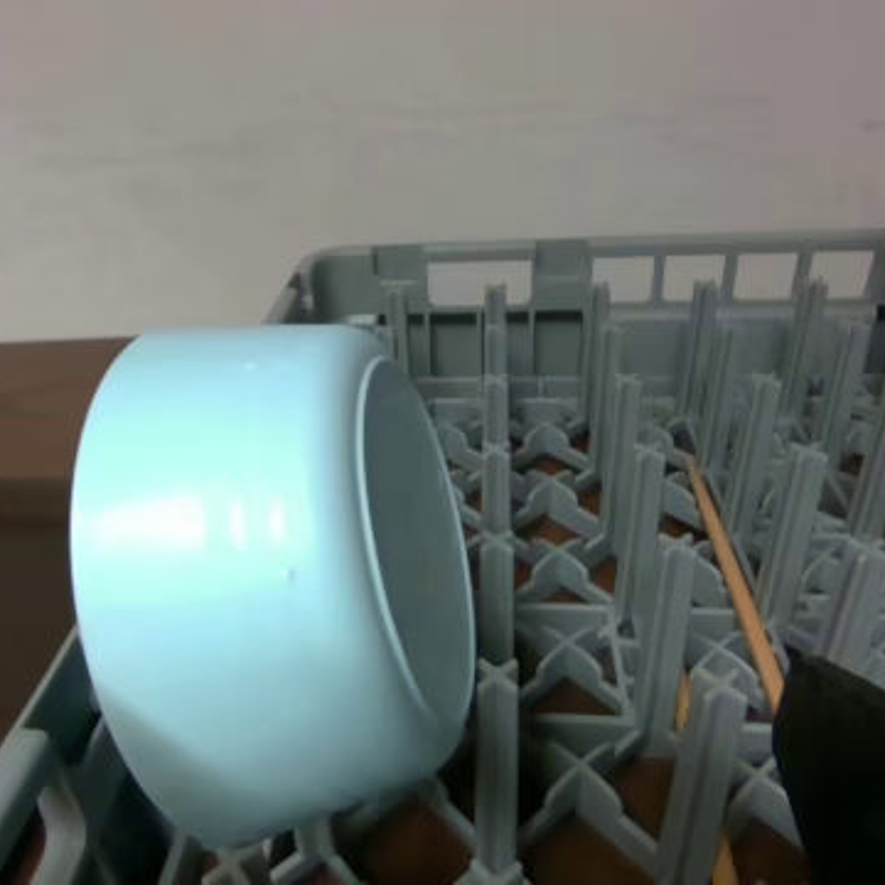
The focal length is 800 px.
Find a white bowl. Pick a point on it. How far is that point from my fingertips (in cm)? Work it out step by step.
Where the fingertips would meet: pixel (369, 731), depth ≈ 9.5 cm
White bowl: pixel (271, 581), depth ≈ 13.4 cm
Forward = object depth - fingertip depth = 13.4 - 9.5 = 3.9 cm
Right of the fingertips ≈ -1.6 cm
Down from the fingertips ≈ -1.1 cm
Straight-line distance = sqrt(forward^2 + right^2 + down^2) = sqrt(3.9^2 + (-1.6)^2 + (-1.1)^2) = 4.4 cm
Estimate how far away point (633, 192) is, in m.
0.555
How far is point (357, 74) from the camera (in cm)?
53.3
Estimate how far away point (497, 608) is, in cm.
30.4
